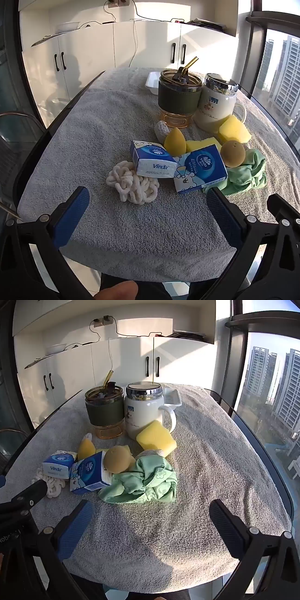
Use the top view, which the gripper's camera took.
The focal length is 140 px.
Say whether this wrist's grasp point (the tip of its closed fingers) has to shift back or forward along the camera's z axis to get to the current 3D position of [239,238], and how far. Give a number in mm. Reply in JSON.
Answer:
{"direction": "back", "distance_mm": 74}

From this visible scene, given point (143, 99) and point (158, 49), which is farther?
point (158, 49)

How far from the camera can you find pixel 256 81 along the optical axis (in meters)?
0.671

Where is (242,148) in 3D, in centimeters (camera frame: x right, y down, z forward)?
(13.2, -0.2, 17.4)

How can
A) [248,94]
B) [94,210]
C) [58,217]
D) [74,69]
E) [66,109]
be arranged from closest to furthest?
1. [58,217]
2. [94,210]
3. [66,109]
4. [248,94]
5. [74,69]

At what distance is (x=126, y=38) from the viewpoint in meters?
0.621

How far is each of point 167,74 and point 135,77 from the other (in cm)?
33.8

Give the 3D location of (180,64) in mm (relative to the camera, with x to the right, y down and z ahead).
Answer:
(186, -513, 736)

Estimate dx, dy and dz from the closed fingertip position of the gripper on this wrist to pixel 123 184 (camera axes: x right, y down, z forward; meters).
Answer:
(-0.030, 0.011, 0.040)

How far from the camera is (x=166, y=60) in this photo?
2.354 feet

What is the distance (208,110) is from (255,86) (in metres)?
0.817

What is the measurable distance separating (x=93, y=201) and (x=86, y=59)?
2.870 ft

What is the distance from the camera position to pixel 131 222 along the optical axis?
171 millimetres

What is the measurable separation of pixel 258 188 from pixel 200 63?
2.622 feet

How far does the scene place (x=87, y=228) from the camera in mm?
158

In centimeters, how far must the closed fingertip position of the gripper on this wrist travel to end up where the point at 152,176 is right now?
5.3

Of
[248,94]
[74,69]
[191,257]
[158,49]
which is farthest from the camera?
[74,69]

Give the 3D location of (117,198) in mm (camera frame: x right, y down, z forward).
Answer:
(-46, 69, 191)

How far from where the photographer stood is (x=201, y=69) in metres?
0.747

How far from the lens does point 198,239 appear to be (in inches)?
6.04

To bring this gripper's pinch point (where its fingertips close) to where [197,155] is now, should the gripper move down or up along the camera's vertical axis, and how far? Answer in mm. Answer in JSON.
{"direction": "up", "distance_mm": 24}

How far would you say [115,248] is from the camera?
14.4 cm

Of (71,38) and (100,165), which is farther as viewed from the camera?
(71,38)

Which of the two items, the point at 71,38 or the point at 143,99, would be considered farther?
the point at 71,38

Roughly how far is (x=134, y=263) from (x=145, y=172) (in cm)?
12.2

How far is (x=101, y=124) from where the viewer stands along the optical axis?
1.021 feet

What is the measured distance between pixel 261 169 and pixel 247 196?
0.053 metres
